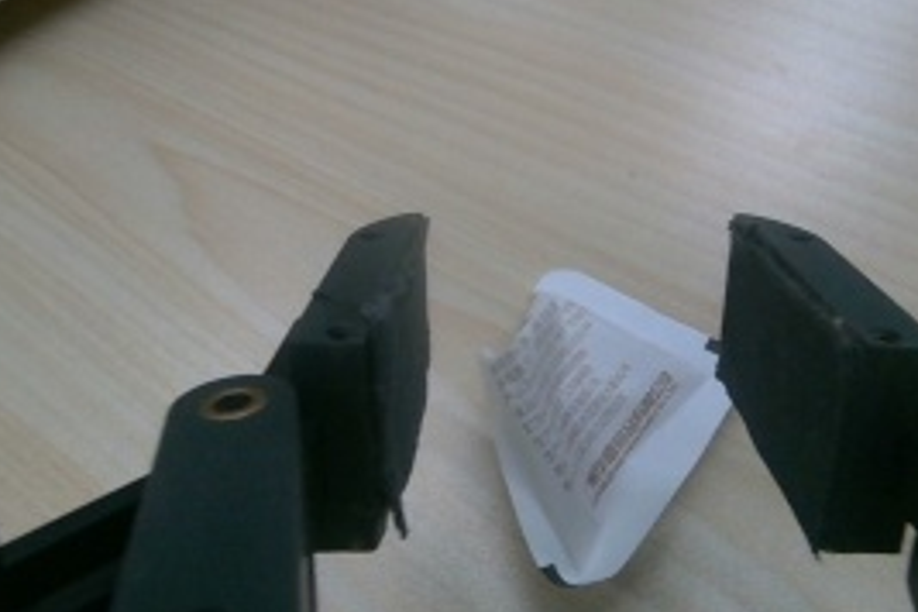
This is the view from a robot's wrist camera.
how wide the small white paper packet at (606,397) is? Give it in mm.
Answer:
45 mm.
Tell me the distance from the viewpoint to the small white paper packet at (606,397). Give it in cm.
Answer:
14.6 cm.
